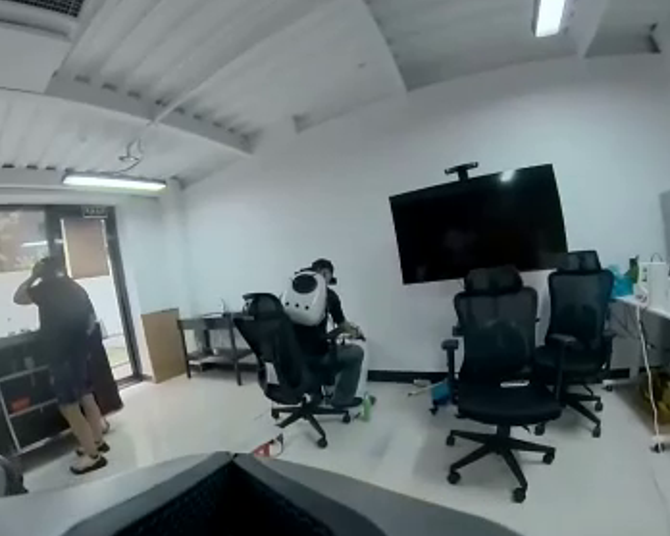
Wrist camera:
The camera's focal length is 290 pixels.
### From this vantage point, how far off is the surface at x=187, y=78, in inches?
It's roughly 80.9 in from the lens.

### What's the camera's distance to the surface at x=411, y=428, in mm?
The camera is 1926 mm from the surface at x=411, y=428.

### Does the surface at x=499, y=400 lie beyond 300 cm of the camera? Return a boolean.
False

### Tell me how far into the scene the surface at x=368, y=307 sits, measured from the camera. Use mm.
It's about 2940 mm away.

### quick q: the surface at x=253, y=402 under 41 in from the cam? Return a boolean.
False

